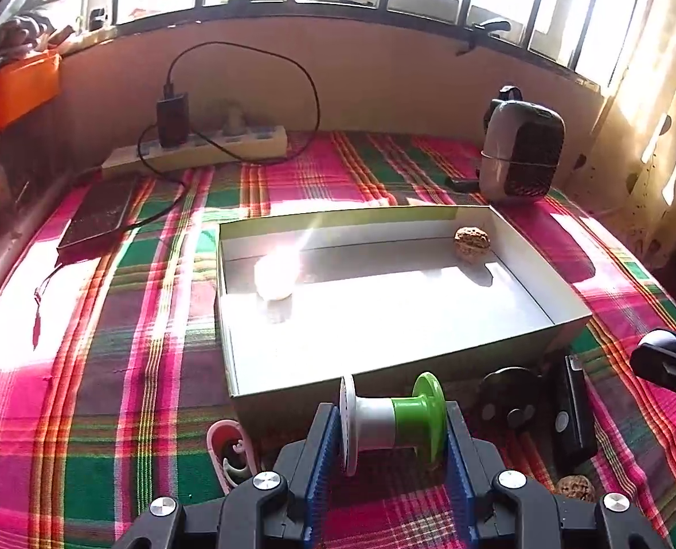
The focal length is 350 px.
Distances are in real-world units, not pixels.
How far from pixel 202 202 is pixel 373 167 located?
21.9 cm

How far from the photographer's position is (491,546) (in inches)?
2.03

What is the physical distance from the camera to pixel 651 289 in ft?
1.004

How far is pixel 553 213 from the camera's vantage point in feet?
1.366

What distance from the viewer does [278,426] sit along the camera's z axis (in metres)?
0.164

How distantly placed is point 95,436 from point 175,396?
58 millimetres

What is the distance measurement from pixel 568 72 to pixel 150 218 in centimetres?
76.3

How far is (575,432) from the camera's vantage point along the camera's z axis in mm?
144

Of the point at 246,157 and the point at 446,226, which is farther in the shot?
the point at 246,157

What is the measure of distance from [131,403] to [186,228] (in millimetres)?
176

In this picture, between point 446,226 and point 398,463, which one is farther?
point 446,226

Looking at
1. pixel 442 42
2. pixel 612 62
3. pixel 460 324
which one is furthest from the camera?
pixel 612 62

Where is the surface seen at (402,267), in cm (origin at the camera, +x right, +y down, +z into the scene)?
(5.0, -0.5, 27.5)

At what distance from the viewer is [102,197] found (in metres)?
0.335

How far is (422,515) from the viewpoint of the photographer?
0.441ft

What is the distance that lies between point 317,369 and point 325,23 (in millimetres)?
498

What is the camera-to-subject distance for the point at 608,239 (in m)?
0.388

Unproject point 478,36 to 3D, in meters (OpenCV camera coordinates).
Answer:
(0.217, -0.420, 0.471)

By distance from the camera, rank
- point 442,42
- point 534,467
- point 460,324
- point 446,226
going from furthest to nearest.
point 442,42, point 446,226, point 460,324, point 534,467

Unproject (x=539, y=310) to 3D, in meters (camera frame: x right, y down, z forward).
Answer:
(0.162, 0.026, 0.252)

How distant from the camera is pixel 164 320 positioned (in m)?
0.221

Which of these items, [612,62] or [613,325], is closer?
[613,325]

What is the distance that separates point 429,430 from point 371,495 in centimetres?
7.4
